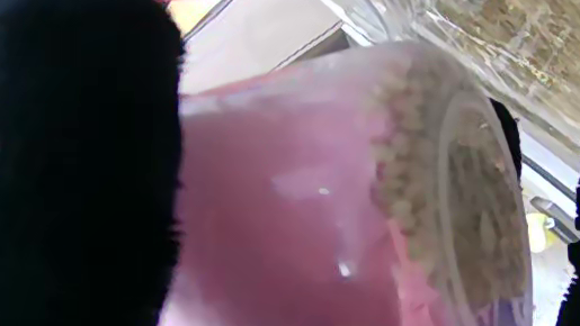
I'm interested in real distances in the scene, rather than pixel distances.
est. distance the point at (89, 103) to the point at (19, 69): 7 millimeters
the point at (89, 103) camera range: 68 millimeters
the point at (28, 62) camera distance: 67 millimeters
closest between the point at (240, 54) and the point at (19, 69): The point at (19, 69)
